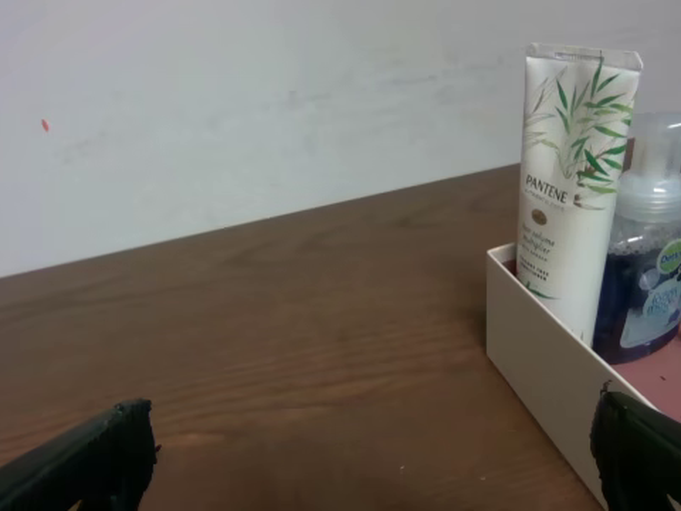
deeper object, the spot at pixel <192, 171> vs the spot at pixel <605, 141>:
The spot at pixel <192, 171>.
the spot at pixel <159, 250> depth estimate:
0.592 meters.
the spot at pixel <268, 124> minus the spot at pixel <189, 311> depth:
0.106 meters.
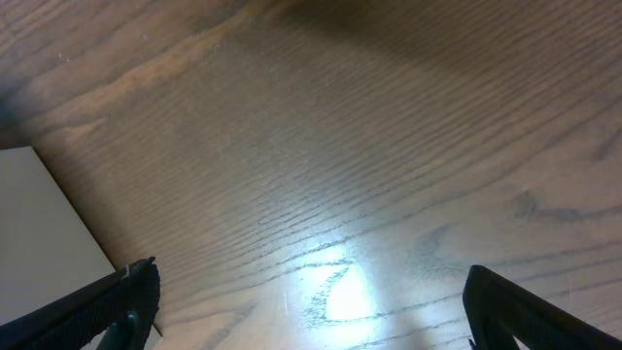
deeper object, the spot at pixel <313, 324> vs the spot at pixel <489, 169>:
The spot at pixel <313, 324>.
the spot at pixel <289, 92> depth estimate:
0.216 meters.
